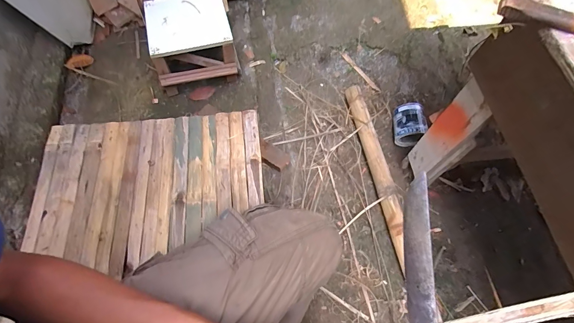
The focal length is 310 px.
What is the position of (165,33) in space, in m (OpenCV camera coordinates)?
(-0.462, -0.482, 1.150)

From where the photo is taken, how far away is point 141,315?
0.372 metres

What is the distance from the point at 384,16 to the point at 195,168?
1258mm

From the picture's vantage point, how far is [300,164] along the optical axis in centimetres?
113.6

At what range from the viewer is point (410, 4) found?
1.499 m

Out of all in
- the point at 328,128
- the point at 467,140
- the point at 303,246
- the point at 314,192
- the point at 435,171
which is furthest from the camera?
the point at 328,128

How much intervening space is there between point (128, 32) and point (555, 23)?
1.502 metres

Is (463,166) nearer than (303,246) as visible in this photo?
No

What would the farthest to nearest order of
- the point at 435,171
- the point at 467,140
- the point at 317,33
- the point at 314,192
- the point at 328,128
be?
1. the point at 317,33
2. the point at 328,128
3. the point at 314,192
4. the point at 435,171
5. the point at 467,140

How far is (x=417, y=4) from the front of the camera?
1502 mm

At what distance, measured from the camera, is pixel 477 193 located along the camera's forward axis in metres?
1.112

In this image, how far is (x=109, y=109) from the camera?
118.0cm

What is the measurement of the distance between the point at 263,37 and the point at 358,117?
1.924 feet

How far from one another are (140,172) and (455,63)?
132.4cm

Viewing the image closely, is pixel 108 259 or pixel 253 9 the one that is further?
pixel 253 9

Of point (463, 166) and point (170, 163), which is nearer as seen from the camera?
point (170, 163)

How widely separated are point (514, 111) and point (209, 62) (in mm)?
982

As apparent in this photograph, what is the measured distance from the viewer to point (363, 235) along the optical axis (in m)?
1.030

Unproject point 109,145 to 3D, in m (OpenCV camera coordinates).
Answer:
(-0.387, -0.035, 0.654)

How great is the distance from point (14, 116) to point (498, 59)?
1427 mm

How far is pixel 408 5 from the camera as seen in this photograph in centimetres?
149.3

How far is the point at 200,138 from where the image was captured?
0.665 metres

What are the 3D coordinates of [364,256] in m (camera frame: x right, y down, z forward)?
(0.242, 0.299, 0.984)
